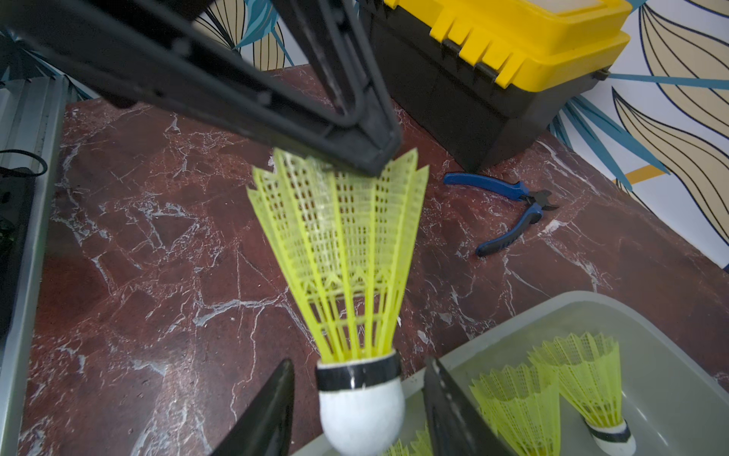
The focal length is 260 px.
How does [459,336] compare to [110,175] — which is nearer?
[459,336]

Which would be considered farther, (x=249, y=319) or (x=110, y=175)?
(x=110, y=175)

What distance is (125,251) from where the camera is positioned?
267 millimetres

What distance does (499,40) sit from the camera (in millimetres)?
256

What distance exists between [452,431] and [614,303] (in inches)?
9.50

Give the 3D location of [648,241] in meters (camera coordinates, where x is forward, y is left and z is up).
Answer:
(0.336, -0.383, -0.021)

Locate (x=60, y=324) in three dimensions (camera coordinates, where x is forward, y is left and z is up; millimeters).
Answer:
(226, 264, -82)

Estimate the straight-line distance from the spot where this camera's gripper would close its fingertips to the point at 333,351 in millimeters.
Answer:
26

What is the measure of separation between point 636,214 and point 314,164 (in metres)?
0.502

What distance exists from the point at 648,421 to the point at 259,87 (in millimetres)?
366

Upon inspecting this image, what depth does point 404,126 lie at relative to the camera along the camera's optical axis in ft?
1.386

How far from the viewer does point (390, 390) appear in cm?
7.1

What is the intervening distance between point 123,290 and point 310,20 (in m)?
0.301

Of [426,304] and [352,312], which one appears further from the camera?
[426,304]

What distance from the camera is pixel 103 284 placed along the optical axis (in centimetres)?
24.8

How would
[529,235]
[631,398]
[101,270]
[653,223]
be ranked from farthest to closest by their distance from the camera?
[653,223], [529,235], [101,270], [631,398]

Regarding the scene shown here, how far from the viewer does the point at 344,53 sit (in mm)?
62

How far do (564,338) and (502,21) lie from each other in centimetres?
29.3

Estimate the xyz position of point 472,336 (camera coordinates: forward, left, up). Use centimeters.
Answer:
(25.2, -11.2, -10.2)

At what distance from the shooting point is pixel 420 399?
0.702 feet

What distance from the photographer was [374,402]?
0.224 ft

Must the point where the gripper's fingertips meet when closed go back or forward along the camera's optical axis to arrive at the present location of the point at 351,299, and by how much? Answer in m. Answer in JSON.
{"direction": "back", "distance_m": 0.024}

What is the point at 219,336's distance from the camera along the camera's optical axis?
0.763 feet

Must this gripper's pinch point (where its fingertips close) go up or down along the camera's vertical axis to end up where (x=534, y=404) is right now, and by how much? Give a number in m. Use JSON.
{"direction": "down", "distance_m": 0.065}

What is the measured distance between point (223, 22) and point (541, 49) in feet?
1.641

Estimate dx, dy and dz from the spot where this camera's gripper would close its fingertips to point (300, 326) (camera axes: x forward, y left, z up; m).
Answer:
(0.148, 0.056, -0.039)

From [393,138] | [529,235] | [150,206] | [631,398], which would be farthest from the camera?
[529,235]
